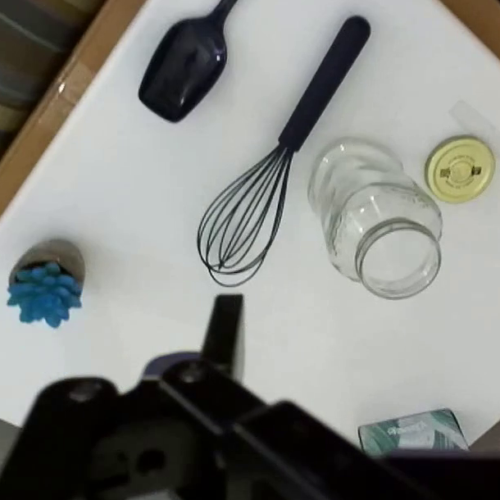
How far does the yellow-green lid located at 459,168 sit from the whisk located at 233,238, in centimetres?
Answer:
roughly 22.7 centimetres
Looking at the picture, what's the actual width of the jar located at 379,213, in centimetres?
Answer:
roughly 8.4 centimetres
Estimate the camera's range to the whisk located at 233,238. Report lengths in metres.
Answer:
roughly 0.587 metres
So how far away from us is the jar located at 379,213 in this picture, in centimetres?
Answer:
roughly 42.8 centimetres
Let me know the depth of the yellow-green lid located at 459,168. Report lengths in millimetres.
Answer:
roughly 571 millimetres
